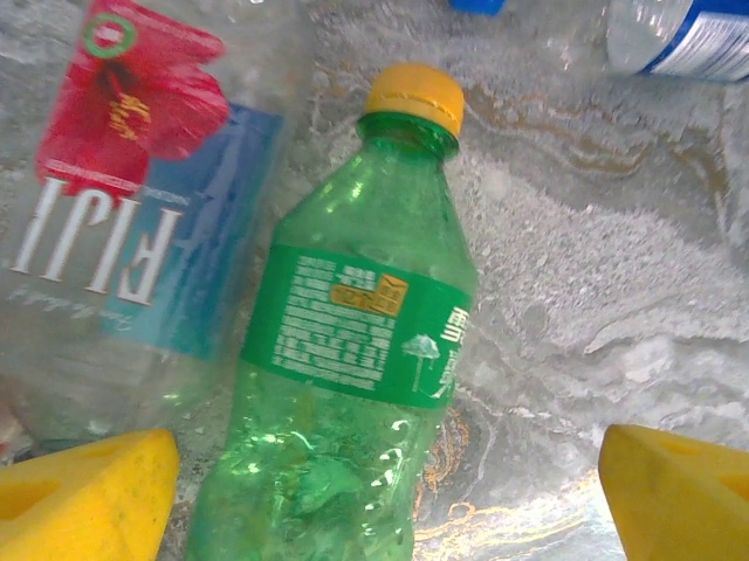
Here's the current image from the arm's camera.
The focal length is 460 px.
Q1. If this photo were rotated 90 degrees clockwise, would the Fiji bottle at pixel column 125, row 248 end up nearer the top or bottom?
A1. Top.

Q2. Moving from the green bottle at pixel column 344, row 390 to the Fiji bottle at pixel column 125, row 248, does the horizontal pixel coordinate increase?
A2. No.

